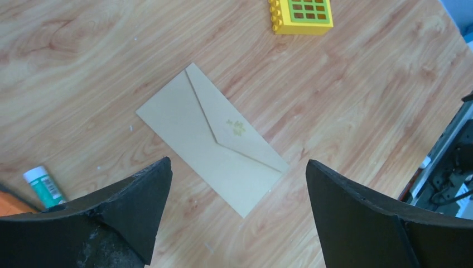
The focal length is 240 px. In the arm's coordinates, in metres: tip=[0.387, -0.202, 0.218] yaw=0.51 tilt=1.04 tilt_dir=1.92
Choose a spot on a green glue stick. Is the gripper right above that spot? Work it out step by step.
Green glue stick: pixel (38, 178)
Going straight down, the gripper lands at: (199, 165)
Offset right in the image ~ -0.187 m
Offset up in the image ~ -0.018 m
Image right, in the arm's axes = (cos(yaw), sin(yaw)) = (cos(0.51), sin(0.51)) = (0.873, 0.488)
Image up, in the arm's axes = (-sin(yaw), cos(yaw)) = (-0.488, 0.873)
Move = offset right * image right + offset up * image up = -0.187 * (0.873, 0.488) + (-0.018) * (-0.488, 0.873) = (-0.154, -0.107) m
Goal = tip + move = (0.387, -0.202) + (-0.154, -0.107) = (0.233, -0.309) m
Length of the move = sqrt((-0.154)**2 + (-0.107)**2) = 0.188 m
Lined up (within 0.02 m)? 0.188 >= 0.02, so no
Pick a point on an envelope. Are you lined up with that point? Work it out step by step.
Envelope: pixel (189, 114)
Going straight down, the gripper lands at: (199, 165)
Offset right in the image ~ -0.017 m
Offset up in the image ~ 0.074 m
Image right, in the arm's axes = (cos(yaw), sin(yaw)) = (cos(0.51), sin(0.51)) = (0.873, 0.488)
Image up, in the arm's axes = (-sin(yaw), cos(yaw)) = (-0.488, 0.873)
Move = offset right * image right + offset up * image up = -0.017 * (0.873, 0.488) + 0.074 * (-0.488, 0.873) = (-0.051, 0.056) m
Goal = tip + move = (0.387, -0.202) + (-0.051, 0.056) = (0.336, -0.146) m
Length of the move = sqrt((-0.051)**2 + 0.056**2) = 0.076 m
Lined up (within 0.02 m)? 0.076 >= 0.02, so no
